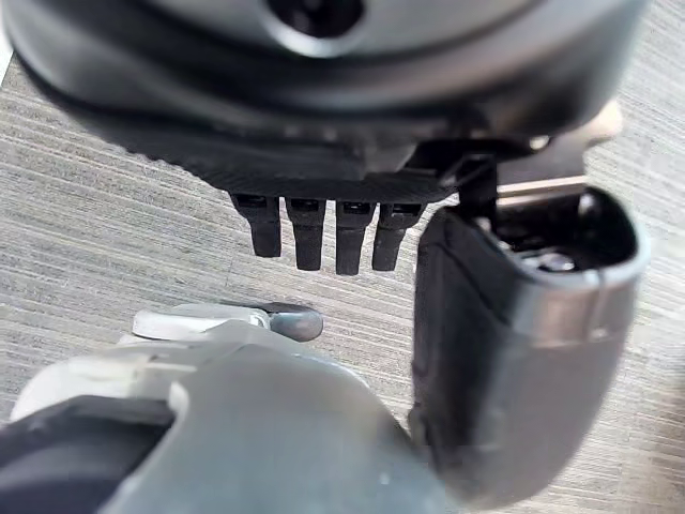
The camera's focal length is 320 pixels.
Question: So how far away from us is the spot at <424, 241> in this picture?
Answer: 3.0 in.

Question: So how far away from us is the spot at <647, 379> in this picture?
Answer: 27.6 in.

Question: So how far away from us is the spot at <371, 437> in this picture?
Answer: 3.5 in.

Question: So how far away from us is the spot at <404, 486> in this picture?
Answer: 3.1 in.

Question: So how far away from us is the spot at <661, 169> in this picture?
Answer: 28.4 in.

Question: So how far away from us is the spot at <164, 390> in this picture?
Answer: 3.7 in.

